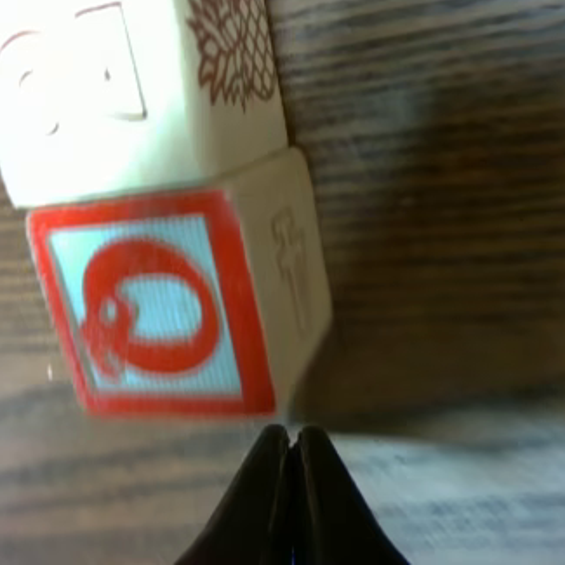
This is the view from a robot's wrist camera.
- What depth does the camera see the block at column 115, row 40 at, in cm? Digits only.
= 6.0
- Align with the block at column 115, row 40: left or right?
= left
